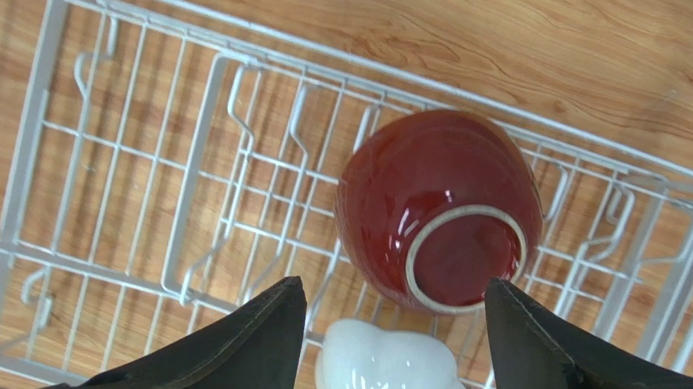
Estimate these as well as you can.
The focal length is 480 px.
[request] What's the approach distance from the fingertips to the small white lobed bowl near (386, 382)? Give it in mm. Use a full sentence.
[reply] The forward distance from the fingertips along the approach axis to the small white lobed bowl near (386, 382) is 21 mm.
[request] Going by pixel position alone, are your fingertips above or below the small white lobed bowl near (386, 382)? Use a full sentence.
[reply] In the shot, the fingertips are above the small white lobed bowl near (386, 382).
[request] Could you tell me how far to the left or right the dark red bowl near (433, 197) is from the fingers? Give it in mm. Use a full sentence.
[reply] Seen from the wrist camera, the dark red bowl near (433, 197) is offset from the fingertips by 18 mm to the right.
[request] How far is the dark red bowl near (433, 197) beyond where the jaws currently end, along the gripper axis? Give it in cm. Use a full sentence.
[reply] The approach-axis offset between the TCP and the dark red bowl near (433, 197) is 7.1 cm.
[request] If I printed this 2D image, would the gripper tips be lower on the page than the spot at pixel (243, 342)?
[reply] No.
